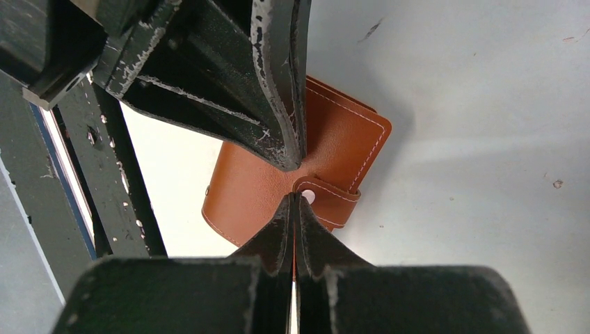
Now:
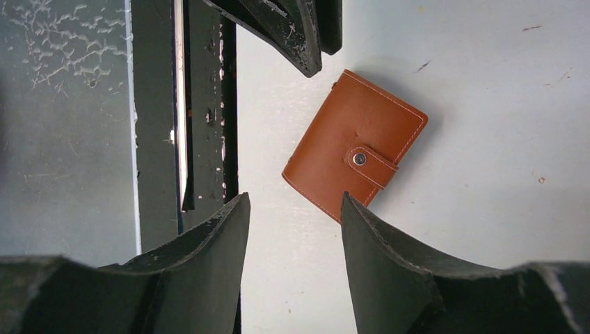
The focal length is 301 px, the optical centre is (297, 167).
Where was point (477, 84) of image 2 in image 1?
[459, 51]
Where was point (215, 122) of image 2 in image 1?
[102, 143]
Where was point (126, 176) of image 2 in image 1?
[17, 222]
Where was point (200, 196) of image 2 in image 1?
[115, 238]
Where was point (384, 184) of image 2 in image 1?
[342, 221]
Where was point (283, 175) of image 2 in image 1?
[203, 213]
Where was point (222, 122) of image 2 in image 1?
[111, 143]
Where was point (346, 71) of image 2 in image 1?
hidden
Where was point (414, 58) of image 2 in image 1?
[359, 19]
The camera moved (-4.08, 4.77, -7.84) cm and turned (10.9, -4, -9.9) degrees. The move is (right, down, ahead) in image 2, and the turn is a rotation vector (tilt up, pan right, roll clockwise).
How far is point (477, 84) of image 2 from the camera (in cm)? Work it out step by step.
Match in image 1: (459, 51)
Lens distortion: small
Without the rotation = (459, 51) rotated by (-10.9, 4, 9.9) degrees = (492, 140)
Shift in y = 140 − 84 = 56 px
Pixels from centre = 140 − 167 = -27 px
Depth = (focal length × move down − pixels from centre × move ahead) / shift = (301 × 4.77 − (-27) × (-7.84)) / 56 = (1435.77 − 211.68) / 56 = 1224.09 / 56 = 21.9 cm
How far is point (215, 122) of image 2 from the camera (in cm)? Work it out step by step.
Match in image 1: (102, 143)
Lens distortion: small
Without the rotation = (102, 143) rotated by (-10.9, 4, 9.9) degrees = (134, 170)
Shift in x = 134 − 215 = -81 px
Pixels from centre = 134 − 297 = -163 px
Depth = (focal length × move right − pixels from centre × move ahead) / shift = (301 × (-4.08) − (-163) × (-7.84)) / (-81) = (-1228.08 − 1277.92) / (-81) = -2506 / (-81) = 30.9 cm
